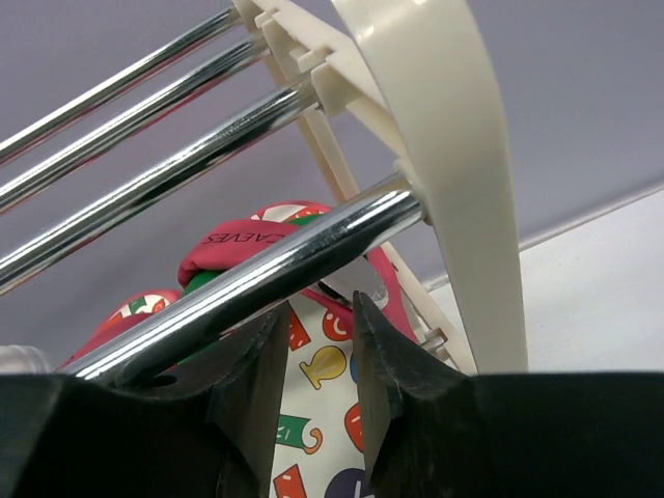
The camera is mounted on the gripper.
### Tell me the sideways distance I'd have to cover to line up with the chrome rod at (226, 20).
45 millimeters to the left

### Tell me the distance from the viewpoint to the chrome rod at (226, 20).
around 192 millimeters

